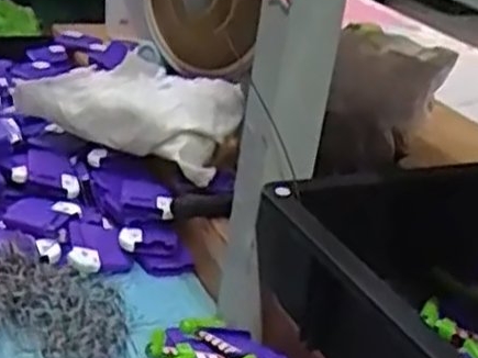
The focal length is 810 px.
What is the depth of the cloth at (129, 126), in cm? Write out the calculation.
Endpoints: (13, 85), (215, 168)
True size ≈ 21.6 cm
Size in the image = √((215 − 13)² + (168 − 85)²) = 218 px
Depth = focal length × true size ÷ size in the image = 810 × 21.6 ÷ 218 = 80.3 cm
